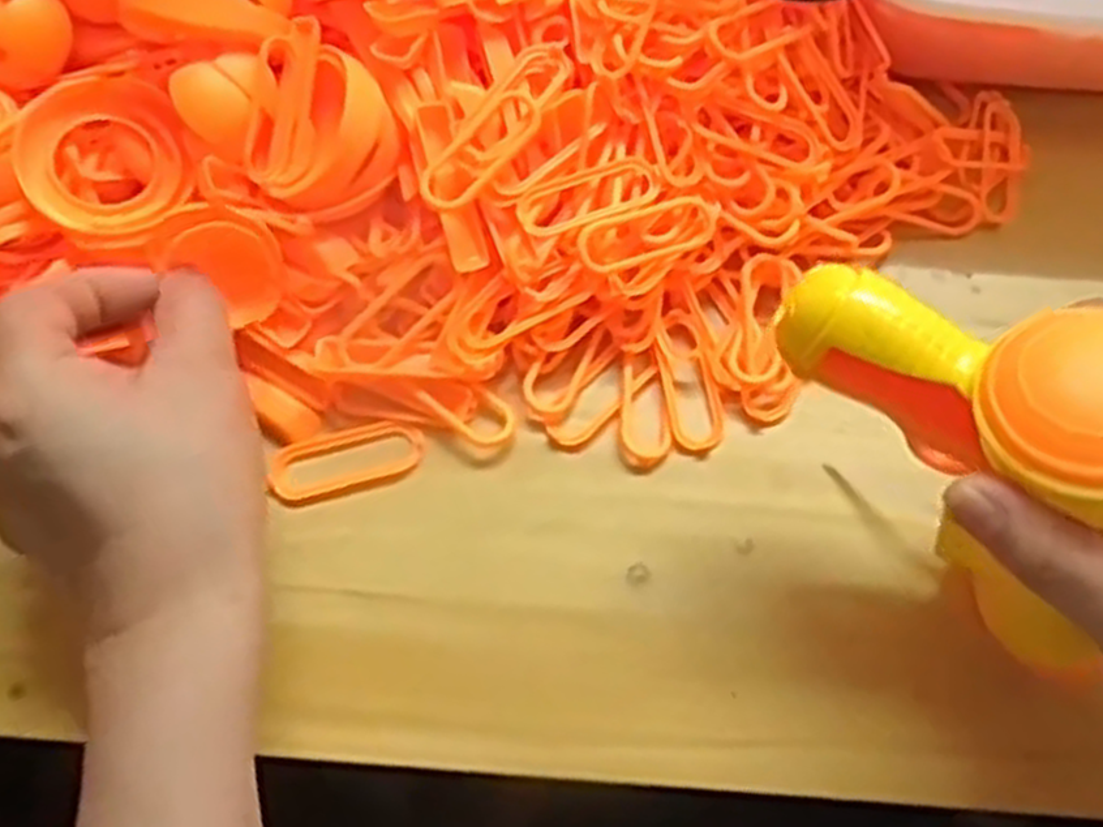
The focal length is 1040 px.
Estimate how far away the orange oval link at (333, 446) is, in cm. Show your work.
Edges: (269, 481), (423, 441)
Real span ≈ 5.8 cm
Apparent span = √((423 - 269)² + (481 - 441)²) = 159 px
Depth = focal length × real span / apparent span = 1040 × 5.8 / 159 = 37.9 cm
